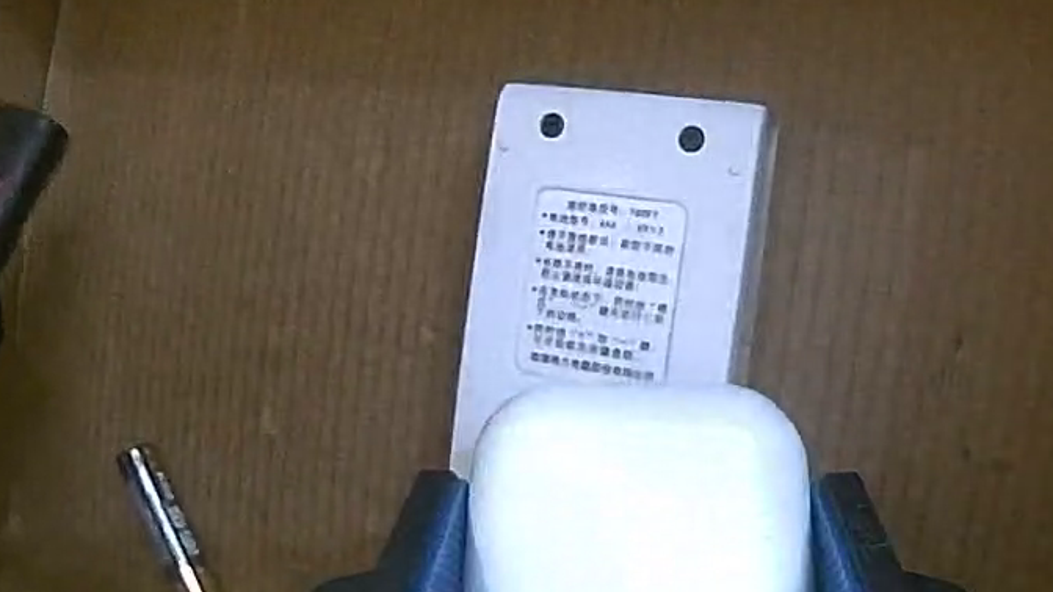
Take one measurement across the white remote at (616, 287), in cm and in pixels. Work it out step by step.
Actual span ≈ 4.5 cm
Opposite edges: (471, 269), (751, 305)
Apparent span = sqrt((751 - 471)^2 + (305 - 269)^2) = 282 px
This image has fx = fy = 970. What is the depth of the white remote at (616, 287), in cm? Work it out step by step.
Depth = focal length * actual span / apparent span = 970 * 4.5 / 282 = 15.5 cm
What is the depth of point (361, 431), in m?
0.180
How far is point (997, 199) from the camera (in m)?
0.152
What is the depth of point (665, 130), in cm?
14.6
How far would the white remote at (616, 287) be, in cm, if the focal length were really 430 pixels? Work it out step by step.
Depth = focal length * actual span / apparent span = 430 * 4.5 / 282 = 6.9 cm
